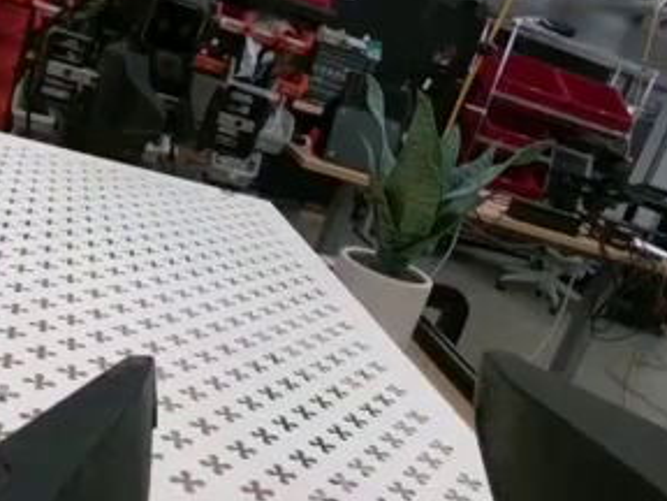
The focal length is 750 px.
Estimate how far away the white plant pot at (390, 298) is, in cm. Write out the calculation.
True span ≈ 9.4 cm
Edge pixels: (351, 248), (420, 317)
Span in pixels = √((420 − 351)² + (317 − 248)²) = 98 px
Depth = focal length × true span ÷ span in pixels = 750 × 9.4 ÷ 98 = 71.9 cm
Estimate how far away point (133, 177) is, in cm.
39.0
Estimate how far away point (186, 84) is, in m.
0.583
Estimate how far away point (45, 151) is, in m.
0.383
